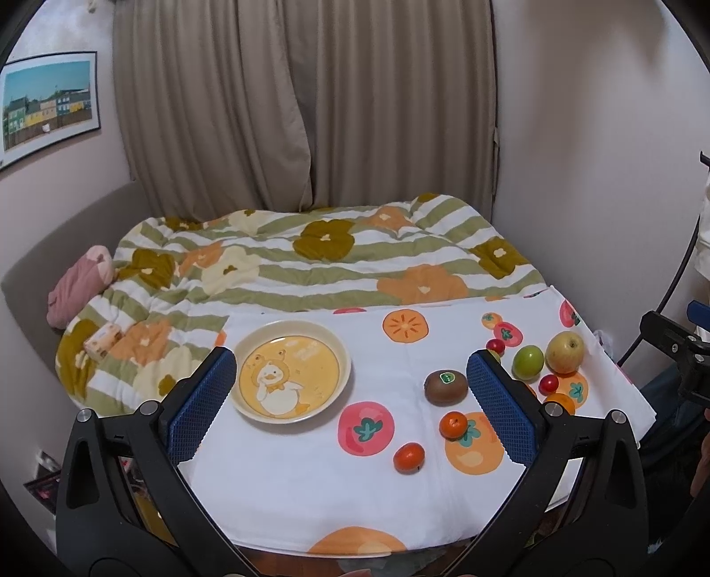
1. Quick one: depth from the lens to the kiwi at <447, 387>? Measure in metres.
~0.329 metres.
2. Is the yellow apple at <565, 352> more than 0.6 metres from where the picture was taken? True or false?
False.
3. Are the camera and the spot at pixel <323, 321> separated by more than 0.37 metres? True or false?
True.
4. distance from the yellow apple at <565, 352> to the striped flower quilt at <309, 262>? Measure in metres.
~0.866 metres.
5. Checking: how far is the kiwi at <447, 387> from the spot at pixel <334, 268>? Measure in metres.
~0.673 metres.
